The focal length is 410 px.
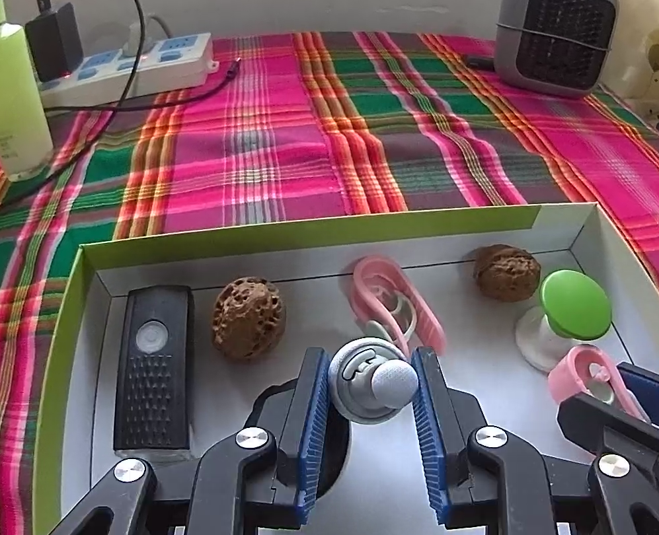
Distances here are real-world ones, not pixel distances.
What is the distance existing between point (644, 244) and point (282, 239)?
21.8cm

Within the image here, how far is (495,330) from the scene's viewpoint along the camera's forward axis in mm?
163

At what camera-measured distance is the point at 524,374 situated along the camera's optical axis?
0.150 m

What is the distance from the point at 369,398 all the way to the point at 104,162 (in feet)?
0.768

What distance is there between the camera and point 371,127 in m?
0.264

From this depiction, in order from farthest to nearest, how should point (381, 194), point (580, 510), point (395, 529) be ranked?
point (381, 194), point (395, 529), point (580, 510)

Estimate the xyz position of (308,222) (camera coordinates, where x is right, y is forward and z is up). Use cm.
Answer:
(-0.8, 15.5, 1.7)

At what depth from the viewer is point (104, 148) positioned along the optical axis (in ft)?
0.811

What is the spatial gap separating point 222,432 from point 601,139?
1.165 ft

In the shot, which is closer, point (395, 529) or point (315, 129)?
point (395, 529)

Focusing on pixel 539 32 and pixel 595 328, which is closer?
pixel 595 328

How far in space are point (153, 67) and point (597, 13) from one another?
39.1cm

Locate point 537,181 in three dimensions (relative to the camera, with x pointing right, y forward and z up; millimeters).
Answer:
(133, 234, 55)

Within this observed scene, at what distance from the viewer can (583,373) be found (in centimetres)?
12.5

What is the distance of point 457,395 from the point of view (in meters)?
0.093

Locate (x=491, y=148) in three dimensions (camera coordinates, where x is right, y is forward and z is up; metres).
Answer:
(0.105, 0.244, 0.079)

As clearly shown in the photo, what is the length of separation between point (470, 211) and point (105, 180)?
0.214 m

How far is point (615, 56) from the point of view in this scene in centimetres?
47.6

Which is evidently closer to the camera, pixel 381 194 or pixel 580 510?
pixel 580 510

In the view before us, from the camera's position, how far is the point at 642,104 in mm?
486

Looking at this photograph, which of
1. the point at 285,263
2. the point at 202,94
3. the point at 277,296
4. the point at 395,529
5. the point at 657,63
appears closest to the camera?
the point at 395,529

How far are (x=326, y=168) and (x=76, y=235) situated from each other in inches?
5.90

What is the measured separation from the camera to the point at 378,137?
0.253m
